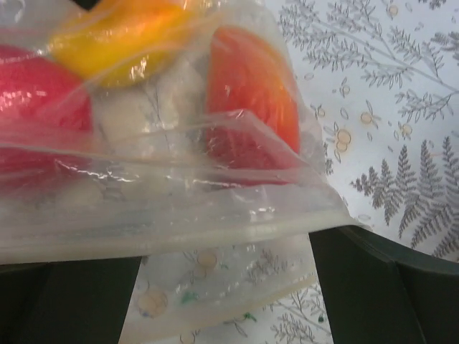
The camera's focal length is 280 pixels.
**Would you need to add to the orange pepper at pixel column 118, row 43's x-coordinate to reach the centre's x?**
yes

**If the gripper must move away from the orange pepper at pixel column 118, row 43, should it shift left or right in this view?**
right

